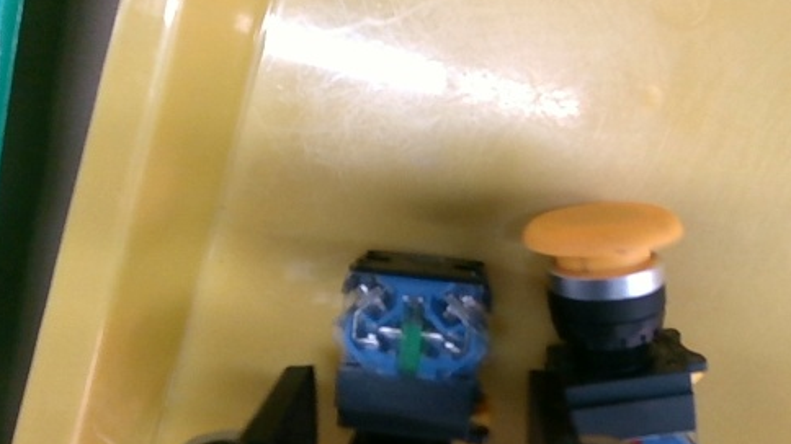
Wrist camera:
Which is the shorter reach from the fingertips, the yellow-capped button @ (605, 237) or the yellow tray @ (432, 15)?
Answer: yellow-capped button
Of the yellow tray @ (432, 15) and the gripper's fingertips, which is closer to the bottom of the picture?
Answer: the gripper's fingertips
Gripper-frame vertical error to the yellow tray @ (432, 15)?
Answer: up: 0.101 m
